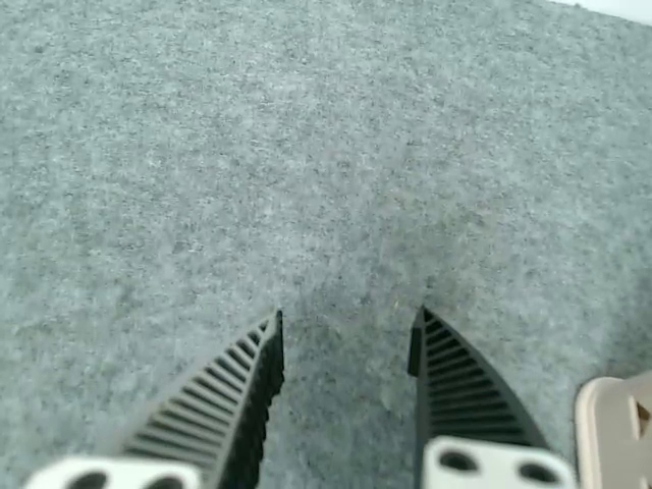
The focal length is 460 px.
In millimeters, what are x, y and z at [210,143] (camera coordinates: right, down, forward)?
(-45, -41, 198)

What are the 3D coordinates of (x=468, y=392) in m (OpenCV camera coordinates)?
(0.031, 0.031, 0.094)

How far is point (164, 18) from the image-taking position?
0.21 metres

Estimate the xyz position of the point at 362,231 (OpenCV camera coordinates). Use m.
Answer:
(0.019, -0.003, 0.192)

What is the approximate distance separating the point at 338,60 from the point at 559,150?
0.11 metres

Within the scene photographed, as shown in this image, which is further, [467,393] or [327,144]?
[327,144]

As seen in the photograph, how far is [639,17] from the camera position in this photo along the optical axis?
23.4 centimetres

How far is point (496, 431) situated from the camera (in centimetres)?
8.4

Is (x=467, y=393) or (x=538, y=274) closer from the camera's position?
(x=467, y=393)

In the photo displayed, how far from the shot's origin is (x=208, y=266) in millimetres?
184

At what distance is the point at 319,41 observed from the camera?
0.716 feet

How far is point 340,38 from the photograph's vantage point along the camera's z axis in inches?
8.66

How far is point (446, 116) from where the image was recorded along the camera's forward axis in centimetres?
20.8

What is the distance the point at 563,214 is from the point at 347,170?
94 mm

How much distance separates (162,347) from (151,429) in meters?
0.09

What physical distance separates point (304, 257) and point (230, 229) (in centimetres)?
3.2

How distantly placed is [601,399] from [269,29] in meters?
0.21

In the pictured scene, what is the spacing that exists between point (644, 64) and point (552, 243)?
0.359 feet

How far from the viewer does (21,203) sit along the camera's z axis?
0.18 m

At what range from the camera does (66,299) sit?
6.94 inches

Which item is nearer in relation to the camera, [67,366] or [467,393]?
[467,393]
